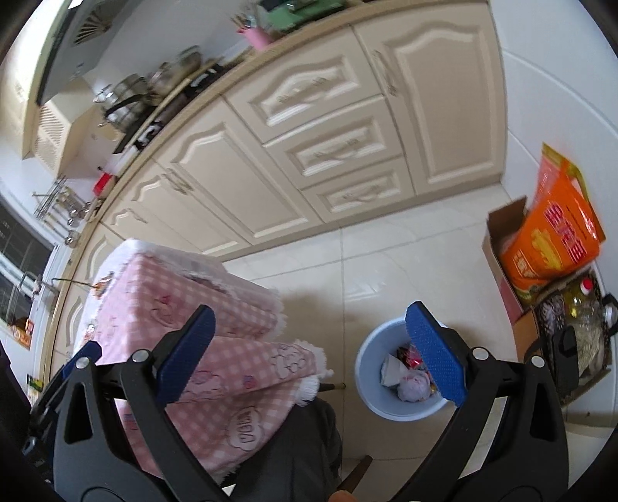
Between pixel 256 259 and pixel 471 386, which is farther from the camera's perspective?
pixel 256 259

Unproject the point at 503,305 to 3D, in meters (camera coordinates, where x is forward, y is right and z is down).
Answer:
(0.574, 0.636, 0.223)

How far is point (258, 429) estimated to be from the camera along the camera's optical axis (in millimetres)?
249

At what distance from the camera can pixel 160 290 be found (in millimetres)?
289

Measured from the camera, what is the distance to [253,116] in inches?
24.85

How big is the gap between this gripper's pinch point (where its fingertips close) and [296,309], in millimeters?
888

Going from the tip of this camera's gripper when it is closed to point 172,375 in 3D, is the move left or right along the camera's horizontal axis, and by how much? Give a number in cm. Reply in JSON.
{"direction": "left", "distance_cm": 5.2}

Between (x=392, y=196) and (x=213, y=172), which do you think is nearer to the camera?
(x=213, y=172)

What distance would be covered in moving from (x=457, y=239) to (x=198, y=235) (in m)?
1.197

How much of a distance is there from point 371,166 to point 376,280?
419 mm

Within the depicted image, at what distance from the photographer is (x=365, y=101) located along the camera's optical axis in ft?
1.905

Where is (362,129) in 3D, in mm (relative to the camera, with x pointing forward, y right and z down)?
(656, 155, -328)

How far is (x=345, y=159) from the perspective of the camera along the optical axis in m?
0.756

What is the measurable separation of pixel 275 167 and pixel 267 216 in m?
0.272

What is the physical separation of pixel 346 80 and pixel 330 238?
2.302 ft

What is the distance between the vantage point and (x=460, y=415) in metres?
0.042

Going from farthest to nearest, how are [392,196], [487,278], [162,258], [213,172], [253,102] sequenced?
[392,196] → [213,172] → [487,278] → [253,102] → [162,258]

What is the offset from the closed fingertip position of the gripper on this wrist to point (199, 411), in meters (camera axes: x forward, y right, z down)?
(0.115, -0.159, 0.210)

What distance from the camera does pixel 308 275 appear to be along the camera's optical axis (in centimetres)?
104.2

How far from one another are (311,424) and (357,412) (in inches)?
18.08

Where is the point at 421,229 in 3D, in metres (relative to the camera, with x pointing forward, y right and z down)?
(0.883, 0.443, -0.035)

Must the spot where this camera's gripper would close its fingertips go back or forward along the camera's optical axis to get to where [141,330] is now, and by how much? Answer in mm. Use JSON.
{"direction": "forward", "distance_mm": 87}

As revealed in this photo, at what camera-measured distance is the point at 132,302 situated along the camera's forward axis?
0.236 metres

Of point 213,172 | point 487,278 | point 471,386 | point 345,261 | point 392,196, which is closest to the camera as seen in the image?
point 471,386

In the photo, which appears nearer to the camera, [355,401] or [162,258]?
[162,258]

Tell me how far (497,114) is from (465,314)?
0.673 m

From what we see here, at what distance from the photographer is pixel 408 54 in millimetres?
442
